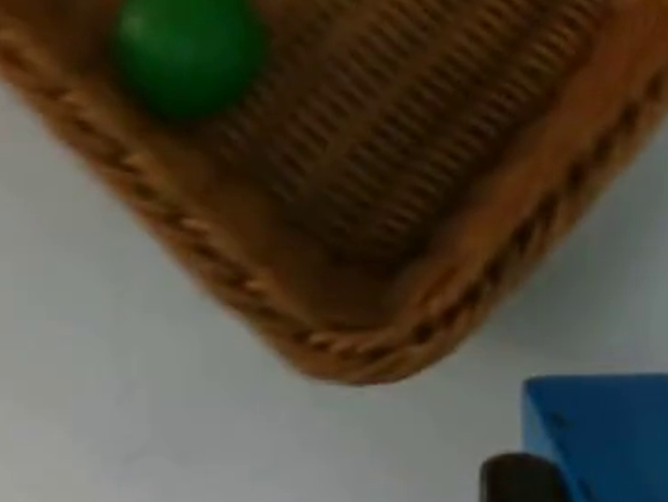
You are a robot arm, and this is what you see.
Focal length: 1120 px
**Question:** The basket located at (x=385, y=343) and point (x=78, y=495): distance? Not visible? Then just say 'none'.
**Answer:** Looks like 11.5cm.

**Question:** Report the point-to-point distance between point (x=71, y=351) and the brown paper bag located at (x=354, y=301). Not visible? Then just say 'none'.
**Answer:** none

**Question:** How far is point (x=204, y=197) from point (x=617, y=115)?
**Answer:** About 11.3cm apart.

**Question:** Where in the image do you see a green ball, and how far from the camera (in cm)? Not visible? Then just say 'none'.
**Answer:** (x=187, y=41), 32.0cm

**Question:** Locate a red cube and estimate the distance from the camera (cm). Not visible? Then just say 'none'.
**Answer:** none

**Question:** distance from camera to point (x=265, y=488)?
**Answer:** It's roughly 33.9cm from the lens.

